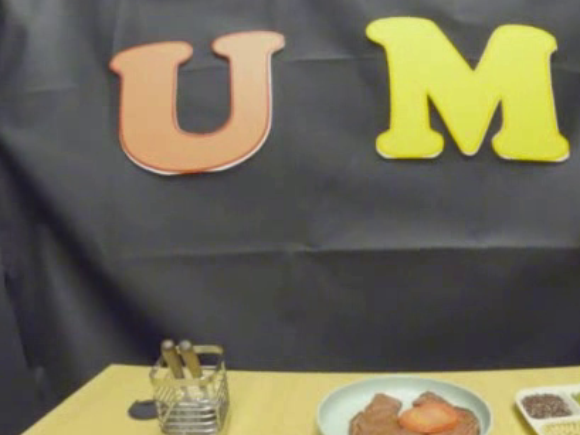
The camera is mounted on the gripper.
Estimate the distance between the camera and the surface at <553, 312>. Report lengths in m. A rough figure will do. Return JSON. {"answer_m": 0.72}
Measure the surface at <553, 312> to the surface at <14, 180>, straight line. Report lengths in m. A rough figure will do. Return JSON. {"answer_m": 1.04}
Please tell me the depth of the surface at <274, 172> as seen from the camera. Report lengths in m. A rough figure will do. Return JSON. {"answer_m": 0.78}
How far is the surface at <285, 265> from where the picture was taken, in m? A rough figure will do. Return JSON. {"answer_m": 0.77}
Please tell me the depth of the surface at <80, 54> as seen from the camera. Report lengths in m. A rough figure will do. Return JSON. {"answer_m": 0.77}
How far is the surface at <17, 405> from where the picture was taken, in m? A rough figure will do. Return JSON. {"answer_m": 0.69}
For this image, determine the depth of the surface at <501, 148>. Report lengths in m. A rough figure will do. Return JSON. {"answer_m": 0.74}
